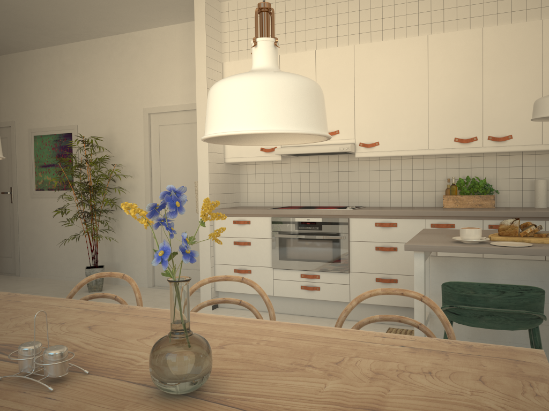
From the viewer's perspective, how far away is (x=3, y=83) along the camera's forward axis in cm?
622

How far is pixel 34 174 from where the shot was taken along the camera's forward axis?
19.8 ft

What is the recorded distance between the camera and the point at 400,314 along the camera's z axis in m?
3.80

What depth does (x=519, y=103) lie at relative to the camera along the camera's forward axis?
356 centimetres

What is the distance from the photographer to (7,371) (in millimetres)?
1002

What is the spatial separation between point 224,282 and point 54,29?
3399 mm

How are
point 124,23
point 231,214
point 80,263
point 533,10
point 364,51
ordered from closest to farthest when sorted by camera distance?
point 533,10 → point 364,51 → point 231,214 → point 124,23 → point 80,263

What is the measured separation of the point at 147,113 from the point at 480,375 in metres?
4.92

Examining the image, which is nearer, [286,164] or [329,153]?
[329,153]

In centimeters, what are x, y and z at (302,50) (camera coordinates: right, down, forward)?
(25, -135, 423)

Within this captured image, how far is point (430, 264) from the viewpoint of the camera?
2496 millimetres

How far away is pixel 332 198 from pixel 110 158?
8.93 feet

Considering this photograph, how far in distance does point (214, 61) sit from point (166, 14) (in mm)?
907

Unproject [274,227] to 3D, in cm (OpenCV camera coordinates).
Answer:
(0, 22, 413)

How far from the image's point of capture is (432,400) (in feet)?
2.75

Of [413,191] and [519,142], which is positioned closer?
[519,142]

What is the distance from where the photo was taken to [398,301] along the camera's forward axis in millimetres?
3750

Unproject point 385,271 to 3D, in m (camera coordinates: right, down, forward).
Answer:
(0.88, 0.55, 3.78)

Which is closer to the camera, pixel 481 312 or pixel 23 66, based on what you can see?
pixel 481 312

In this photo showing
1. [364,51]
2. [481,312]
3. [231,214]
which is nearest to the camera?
[481,312]

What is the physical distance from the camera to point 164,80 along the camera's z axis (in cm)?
522

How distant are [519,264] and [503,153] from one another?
6.11 ft

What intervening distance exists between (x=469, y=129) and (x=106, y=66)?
4060mm
